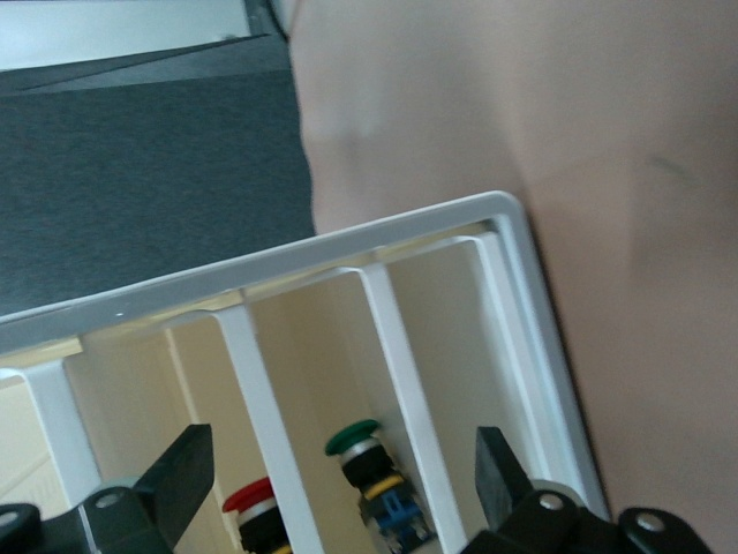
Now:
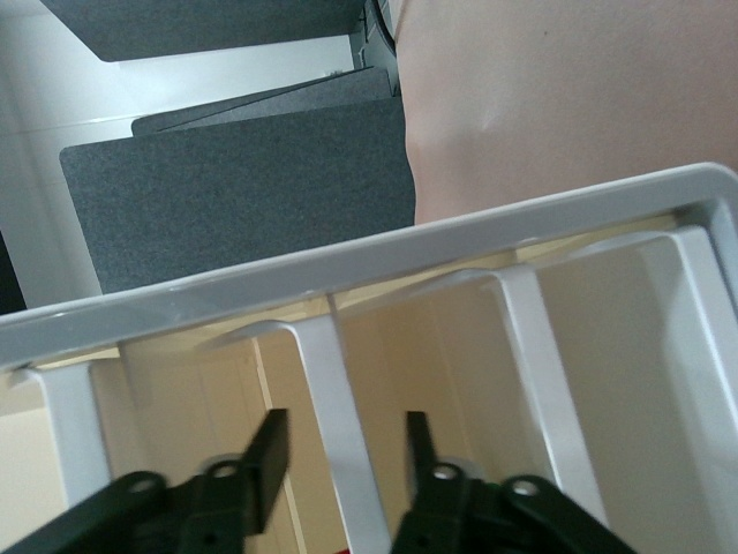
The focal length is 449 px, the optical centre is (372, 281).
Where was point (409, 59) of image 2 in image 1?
[303, 58]
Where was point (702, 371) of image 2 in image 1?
[498, 327]
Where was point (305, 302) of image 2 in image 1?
[224, 296]
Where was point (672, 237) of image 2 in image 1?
[476, 240]
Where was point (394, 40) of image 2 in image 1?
[288, 36]
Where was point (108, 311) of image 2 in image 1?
[77, 311]
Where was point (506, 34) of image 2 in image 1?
[379, 61]
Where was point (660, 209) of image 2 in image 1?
[464, 224]
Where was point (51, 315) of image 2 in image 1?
[31, 317]
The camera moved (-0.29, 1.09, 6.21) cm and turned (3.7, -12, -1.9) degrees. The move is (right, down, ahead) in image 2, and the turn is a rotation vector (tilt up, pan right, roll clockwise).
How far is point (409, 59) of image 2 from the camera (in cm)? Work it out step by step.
Match in image 1: (303, 58)
Lens distortion: small
With the camera's turn undone = (303, 58) rotated by (-3.7, 12, 1.9) degrees = (405, 94)
Parallax in y = 94 − 59 = 35 px
Pixels from centre = 94 − 281 = -187 px
Depth = (focal length × move down − pixels from centre × move ahead) / parallax = (449 × 1.09 − (-187) × 6.21) / 35 = (489.41 − (-1161.27)) / 35 = 1650.68 / 35 = 47.2 cm
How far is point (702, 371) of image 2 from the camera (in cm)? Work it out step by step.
Match in image 1: (498, 327)
Lens distortion: small
With the camera's turn undone = (498, 327) rotated by (-3.7, 12, 1.9) degrees = (607, 368)
Parallax in x = 607 − 702 = -95 px
Pixels from centre = 607 − 372 = 235 px
Depth = (focal length × move right − pixels from centre × move ahead) / parallax = (449 × (-0.29) − 235 × 6.21) / (-95) = (-130.21 − 1459.35) / (-95) = -1589.56 / (-95) = 16.7 cm
